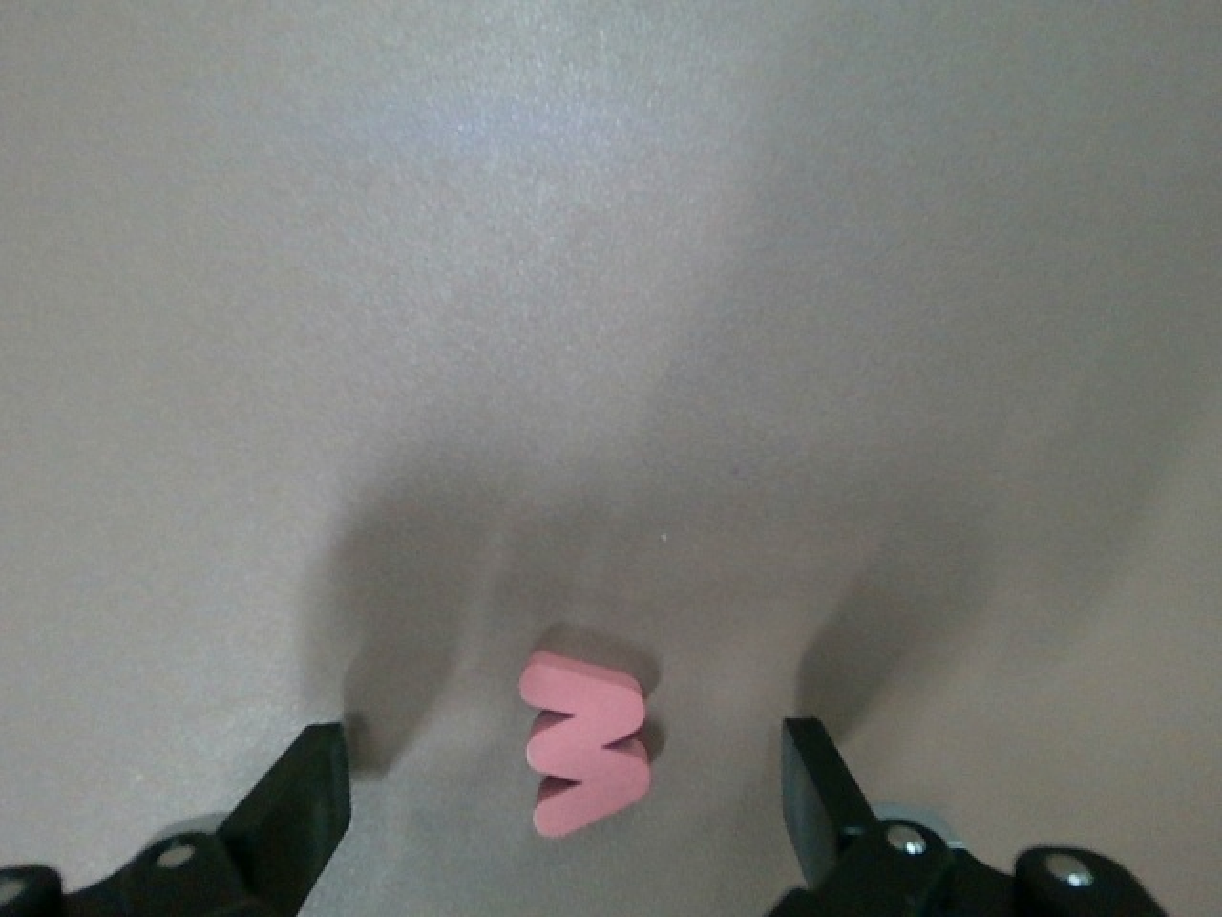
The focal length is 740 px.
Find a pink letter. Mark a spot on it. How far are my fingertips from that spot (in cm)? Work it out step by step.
Where the fingertips would meet: pixel (566, 730), depth: about 16.4 cm
Pink letter: pixel (592, 705), depth: about 14.4 cm
Forward = object depth - fingertip depth = 14.4 - 16.4 = -2.0 cm
Right of the fingertips: about 0.6 cm
Down from the fingertips: about -1.2 cm
Distance = sqrt(forward^2 + right^2 + down^2) = sqrt((-2.0)^2 + 0.6^2 + (-1.2)^2) = 2.4 cm
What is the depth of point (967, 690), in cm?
15.5
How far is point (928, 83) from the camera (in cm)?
14.2
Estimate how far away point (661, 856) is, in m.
0.156
